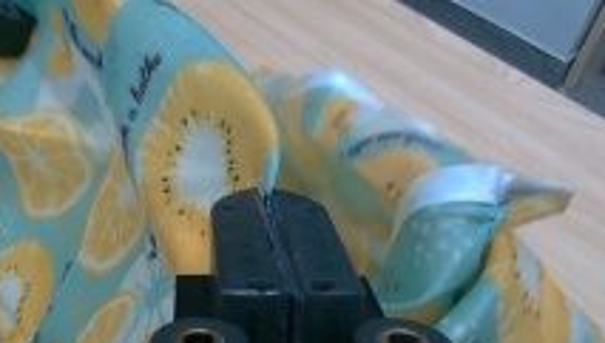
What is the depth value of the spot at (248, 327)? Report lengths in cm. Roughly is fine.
8 cm.
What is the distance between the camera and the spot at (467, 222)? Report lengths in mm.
119 mm.
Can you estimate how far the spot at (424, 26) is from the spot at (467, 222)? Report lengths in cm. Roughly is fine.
52 cm.
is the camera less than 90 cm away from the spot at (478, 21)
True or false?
False.
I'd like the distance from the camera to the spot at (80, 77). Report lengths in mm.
204 mm.
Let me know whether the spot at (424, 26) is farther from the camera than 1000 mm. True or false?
False.
